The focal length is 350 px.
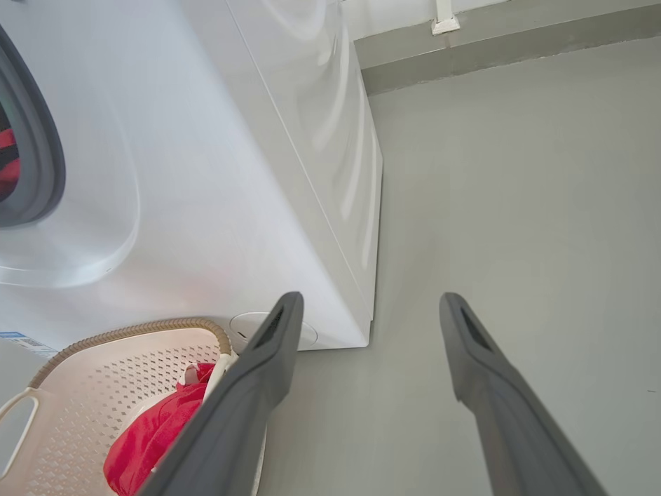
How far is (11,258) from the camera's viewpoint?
1.304 feet

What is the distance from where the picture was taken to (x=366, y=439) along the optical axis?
0.379 metres

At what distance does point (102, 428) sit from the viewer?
0.484 m

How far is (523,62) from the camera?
763 millimetres

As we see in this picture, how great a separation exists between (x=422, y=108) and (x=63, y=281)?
0.726 metres

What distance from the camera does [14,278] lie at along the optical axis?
1.351 ft

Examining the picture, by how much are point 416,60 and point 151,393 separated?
86.3cm

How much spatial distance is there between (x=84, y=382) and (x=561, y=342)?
0.598 m

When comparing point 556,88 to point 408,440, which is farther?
point 556,88

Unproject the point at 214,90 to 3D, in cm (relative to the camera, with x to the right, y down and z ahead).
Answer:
(-6.5, -8.7, 19.6)

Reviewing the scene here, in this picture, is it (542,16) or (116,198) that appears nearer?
(116,198)

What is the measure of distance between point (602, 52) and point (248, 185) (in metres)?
0.877

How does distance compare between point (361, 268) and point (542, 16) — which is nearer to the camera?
point (361, 268)

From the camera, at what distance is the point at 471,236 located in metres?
0.506

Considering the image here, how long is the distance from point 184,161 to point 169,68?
0.062m

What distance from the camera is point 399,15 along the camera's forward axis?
2.927 feet

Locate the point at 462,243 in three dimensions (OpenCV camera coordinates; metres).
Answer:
(0.199, -0.005, 0.503)

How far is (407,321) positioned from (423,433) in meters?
0.137

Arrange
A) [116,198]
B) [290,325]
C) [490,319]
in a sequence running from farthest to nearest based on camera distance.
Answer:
1. [490,319]
2. [116,198]
3. [290,325]

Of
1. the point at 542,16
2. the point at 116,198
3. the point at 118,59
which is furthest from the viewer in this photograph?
the point at 542,16

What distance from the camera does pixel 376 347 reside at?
0.446 m

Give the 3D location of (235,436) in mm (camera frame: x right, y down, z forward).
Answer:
(-17, 34, 64)

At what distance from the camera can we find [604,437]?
0.984 ft
